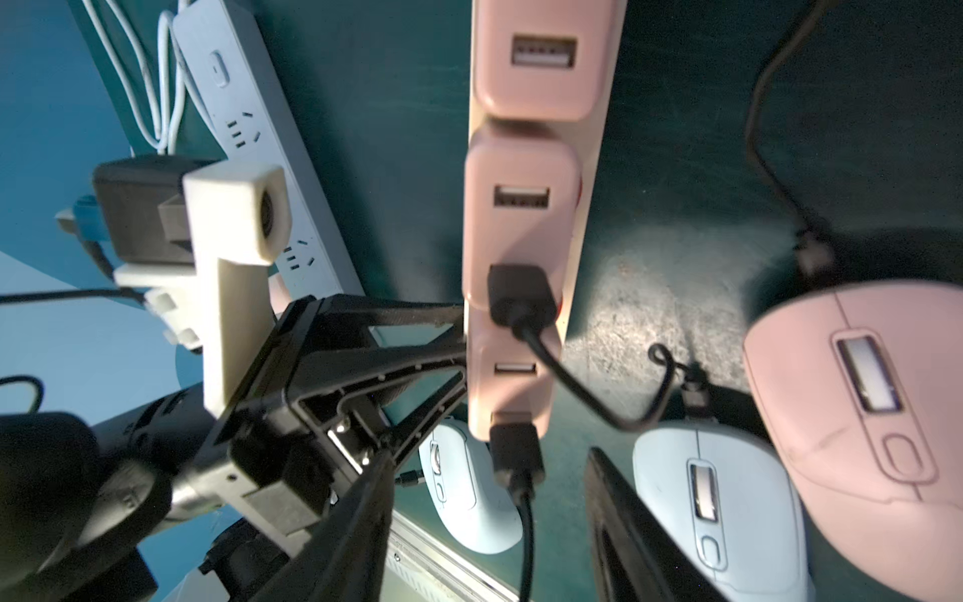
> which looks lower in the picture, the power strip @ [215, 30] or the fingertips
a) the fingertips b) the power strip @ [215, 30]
a
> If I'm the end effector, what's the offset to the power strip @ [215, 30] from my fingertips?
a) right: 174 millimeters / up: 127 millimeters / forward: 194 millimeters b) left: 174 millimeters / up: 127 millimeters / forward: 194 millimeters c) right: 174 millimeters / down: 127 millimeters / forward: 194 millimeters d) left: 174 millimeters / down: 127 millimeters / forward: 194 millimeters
b
